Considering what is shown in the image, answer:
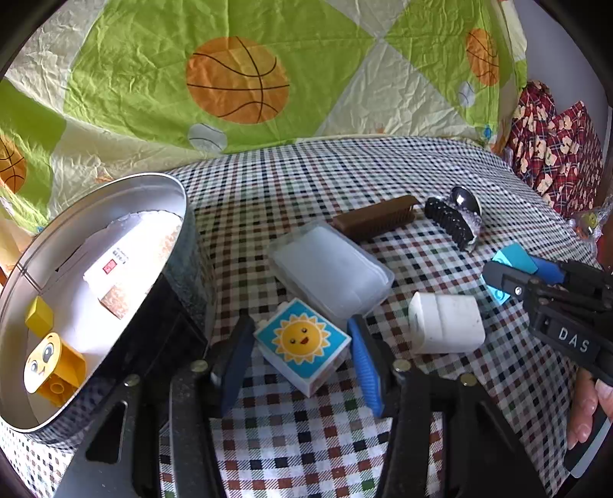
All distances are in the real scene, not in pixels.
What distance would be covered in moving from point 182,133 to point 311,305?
1.167 ft

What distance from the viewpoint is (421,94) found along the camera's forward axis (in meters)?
0.331

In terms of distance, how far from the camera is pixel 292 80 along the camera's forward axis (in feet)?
0.935

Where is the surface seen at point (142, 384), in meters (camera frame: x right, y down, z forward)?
(-0.055, 0.043, 0.061)

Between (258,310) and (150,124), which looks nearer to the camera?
(258,310)

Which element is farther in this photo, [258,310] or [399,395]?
[258,310]

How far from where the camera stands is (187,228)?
12.0cm

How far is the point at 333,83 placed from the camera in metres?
0.303

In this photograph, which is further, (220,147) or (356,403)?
(220,147)

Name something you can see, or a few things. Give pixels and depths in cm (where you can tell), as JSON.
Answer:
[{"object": "blue block", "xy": [513, 259]}, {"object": "checked tabletop", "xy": [307, 180], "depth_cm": 28.2}, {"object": "small yellow cube", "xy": [38, 316]}, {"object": "sun block", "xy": [302, 340], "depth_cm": 10.4}, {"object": "yellow face block", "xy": [53, 367]}]

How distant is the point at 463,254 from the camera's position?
18.3 centimetres

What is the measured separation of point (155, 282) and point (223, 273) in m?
0.094

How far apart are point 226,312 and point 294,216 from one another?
118 millimetres

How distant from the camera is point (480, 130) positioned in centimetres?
37.9

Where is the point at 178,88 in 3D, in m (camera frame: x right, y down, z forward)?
(-0.179, -0.257, 0.240)

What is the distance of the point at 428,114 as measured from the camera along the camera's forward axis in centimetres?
36.4

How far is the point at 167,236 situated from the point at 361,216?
148 mm

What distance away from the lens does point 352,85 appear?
0.310m
